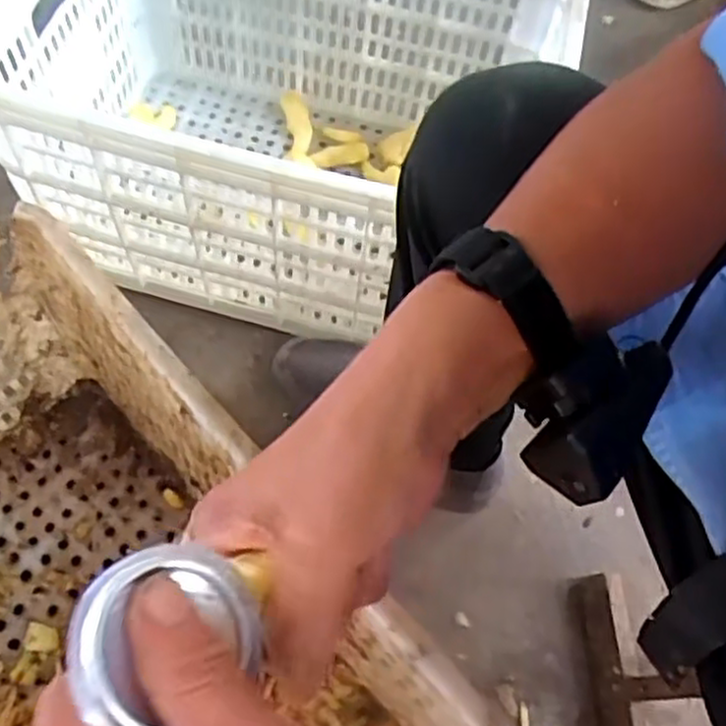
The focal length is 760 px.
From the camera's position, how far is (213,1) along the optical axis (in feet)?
2.856

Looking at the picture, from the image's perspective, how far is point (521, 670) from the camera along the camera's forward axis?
2.372 feet

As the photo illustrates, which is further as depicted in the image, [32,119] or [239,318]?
[239,318]

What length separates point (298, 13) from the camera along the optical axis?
34.10 inches

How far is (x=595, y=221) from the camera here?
295mm

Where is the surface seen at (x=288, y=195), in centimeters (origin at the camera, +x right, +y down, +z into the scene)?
(-6.1, -13.7, 60.8)

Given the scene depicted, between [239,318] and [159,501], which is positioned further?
[239,318]

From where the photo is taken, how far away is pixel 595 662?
28.05 inches

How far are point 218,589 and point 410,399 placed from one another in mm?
91

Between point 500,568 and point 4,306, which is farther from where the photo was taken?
point 500,568

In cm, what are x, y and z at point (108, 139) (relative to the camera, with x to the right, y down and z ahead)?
(-20.5, -18.0, 59.5)

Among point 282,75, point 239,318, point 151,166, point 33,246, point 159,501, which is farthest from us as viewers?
point 282,75

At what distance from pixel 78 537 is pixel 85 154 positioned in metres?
0.353

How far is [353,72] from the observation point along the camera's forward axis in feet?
3.009

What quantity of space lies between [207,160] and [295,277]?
0.550ft

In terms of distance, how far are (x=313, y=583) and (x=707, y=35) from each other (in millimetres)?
263

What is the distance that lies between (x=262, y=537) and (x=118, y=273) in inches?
25.09

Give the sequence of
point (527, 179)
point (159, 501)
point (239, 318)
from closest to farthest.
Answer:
point (527, 179) → point (159, 501) → point (239, 318)

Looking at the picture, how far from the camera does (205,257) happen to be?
737 mm

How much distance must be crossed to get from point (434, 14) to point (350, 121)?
6.82 inches

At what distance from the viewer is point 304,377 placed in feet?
2.463

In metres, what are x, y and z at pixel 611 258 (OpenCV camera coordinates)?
(0.099, -0.042, 0.302)

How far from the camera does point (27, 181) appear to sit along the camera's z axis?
699 millimetres
